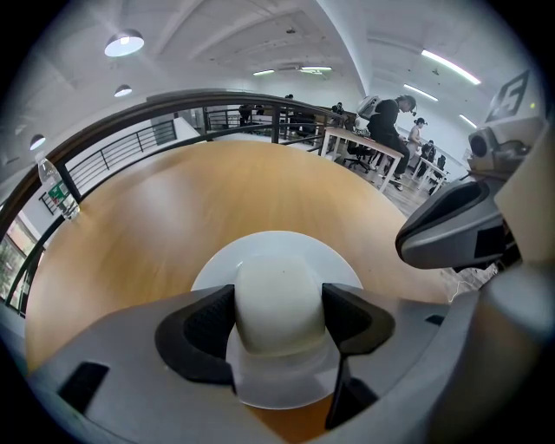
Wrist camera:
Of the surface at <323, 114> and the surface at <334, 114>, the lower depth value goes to the surface at <323, 114>.
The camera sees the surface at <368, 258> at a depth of 13 cm.
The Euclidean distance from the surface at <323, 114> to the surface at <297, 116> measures 305 cm.
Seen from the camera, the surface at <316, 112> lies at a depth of 134 cm.
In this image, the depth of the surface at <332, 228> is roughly 16 cm.
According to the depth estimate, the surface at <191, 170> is 26 cm from the camera.
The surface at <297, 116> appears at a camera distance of 376 cm.
